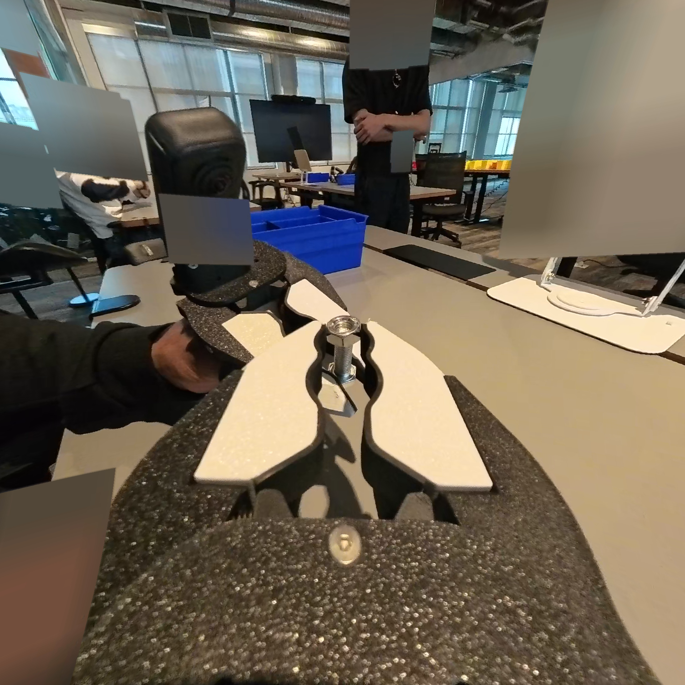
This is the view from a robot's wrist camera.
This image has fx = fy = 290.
Give me the direct distance from the nut near <343, 330> to the bolt near <343, 358>. (Unit: centimeters) Just the number.
1.9
Give me the direct distance from the spot at pixel <534, 432> to the spot at pixel <128, 616>. (Unit: centimeters) Just the number.
28.8
Give me the direct distance from the spot at pixel <76, 408> to the spot at pixel <288, 634>. (Unit: centimeters) Just the number.
31.9
Give me the direct distance from the spot at pixel <455, 295> to the spot at pixel <419, 392>. (Unit: centimeters) Just the number.
44.7
